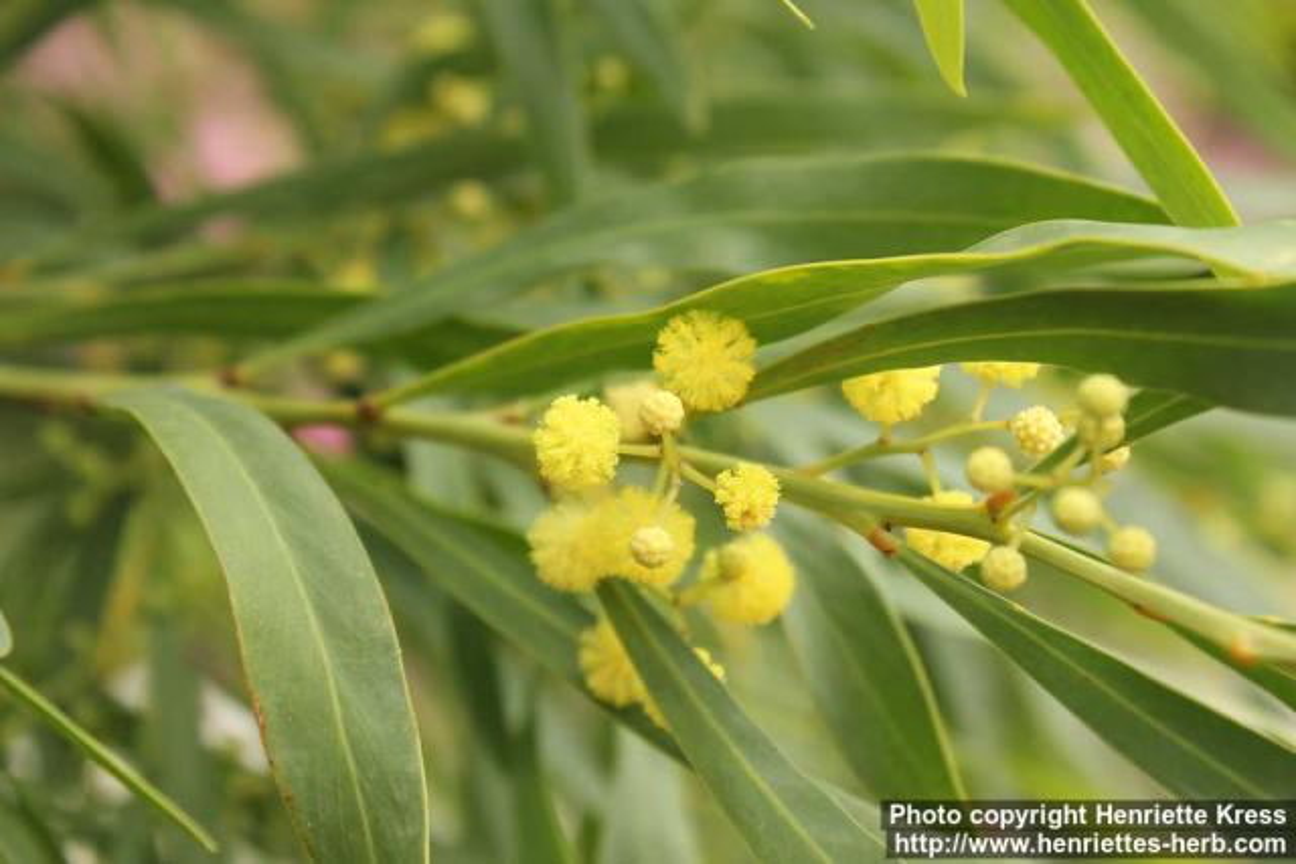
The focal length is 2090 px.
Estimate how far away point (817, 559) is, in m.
0.23
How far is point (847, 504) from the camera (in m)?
0.19
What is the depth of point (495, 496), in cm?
29.1
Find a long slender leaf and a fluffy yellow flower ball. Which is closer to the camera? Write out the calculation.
Long slender leaf: pixel (750, 229), depth ≈ 23.3 cm
Fluffy yellow flower ball: pixel (705, 359), depth ≈ 19.3 cm
Comparison: 19.3 < 23.3
Answer: fluffy yellow flower ball
